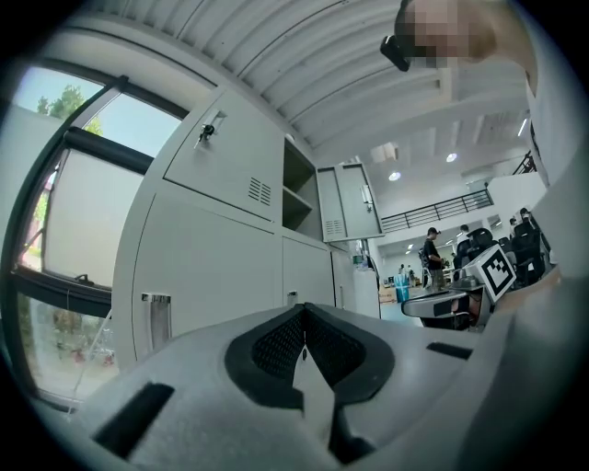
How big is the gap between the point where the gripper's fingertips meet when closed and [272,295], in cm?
21.9

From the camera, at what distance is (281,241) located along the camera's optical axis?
0.366 meters

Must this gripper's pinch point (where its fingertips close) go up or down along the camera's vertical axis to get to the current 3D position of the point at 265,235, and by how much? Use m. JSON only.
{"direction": "up", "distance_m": 0.053}

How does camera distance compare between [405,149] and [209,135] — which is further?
[405,149]

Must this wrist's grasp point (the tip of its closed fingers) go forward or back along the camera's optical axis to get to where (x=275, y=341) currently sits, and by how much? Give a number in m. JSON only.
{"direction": "back", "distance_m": 0.044}

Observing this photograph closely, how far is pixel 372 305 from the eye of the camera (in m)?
0.886

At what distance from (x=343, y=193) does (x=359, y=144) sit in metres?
1.230

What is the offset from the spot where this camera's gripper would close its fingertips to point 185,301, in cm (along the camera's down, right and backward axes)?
(4.5, -17.7, -5.3)

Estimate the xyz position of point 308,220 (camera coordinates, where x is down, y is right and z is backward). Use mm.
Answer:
(-76, 51, -675)

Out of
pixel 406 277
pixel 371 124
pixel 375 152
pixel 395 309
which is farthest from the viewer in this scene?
pixel 375 152

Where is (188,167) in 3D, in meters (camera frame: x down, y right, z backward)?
(-0.127, -0.205, -0.204)

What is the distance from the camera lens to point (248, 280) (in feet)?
0.864

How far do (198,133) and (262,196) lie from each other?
21.3cm

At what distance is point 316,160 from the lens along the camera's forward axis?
1641 millimetres

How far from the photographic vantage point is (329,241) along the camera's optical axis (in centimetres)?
57.6

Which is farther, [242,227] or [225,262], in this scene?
[242,227]

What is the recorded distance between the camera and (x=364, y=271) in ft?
3.066

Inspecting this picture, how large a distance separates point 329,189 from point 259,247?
50.4cm

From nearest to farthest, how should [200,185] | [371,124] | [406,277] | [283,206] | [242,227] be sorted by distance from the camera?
[200,185] → [242,227] → [283,206] → [371,124] → [406,277]

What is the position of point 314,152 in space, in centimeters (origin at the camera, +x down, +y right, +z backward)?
(-111.4, 21.0, -168.3)

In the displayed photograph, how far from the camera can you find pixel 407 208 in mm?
5028

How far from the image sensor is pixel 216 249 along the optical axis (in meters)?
0.226

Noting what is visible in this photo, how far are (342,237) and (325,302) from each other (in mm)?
269

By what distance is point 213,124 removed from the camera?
0.835 feet

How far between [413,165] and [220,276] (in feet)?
22.841

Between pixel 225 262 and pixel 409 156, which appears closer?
pixel 225 262

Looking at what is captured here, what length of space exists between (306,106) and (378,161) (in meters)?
4.787
